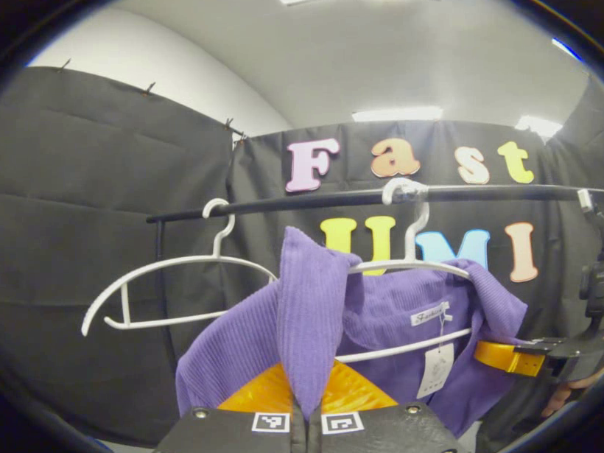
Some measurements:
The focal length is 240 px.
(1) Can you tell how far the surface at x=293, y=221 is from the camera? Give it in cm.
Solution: approx. 113.7 cm
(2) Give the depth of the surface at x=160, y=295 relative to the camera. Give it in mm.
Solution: approx. 435 mm
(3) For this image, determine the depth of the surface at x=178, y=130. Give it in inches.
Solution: approx. 41.9 in
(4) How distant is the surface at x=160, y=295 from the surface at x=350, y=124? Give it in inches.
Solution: approx. 52.1 in
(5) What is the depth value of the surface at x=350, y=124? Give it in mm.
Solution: approx. 1247 mm
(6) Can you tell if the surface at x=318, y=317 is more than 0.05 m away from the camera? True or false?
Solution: true
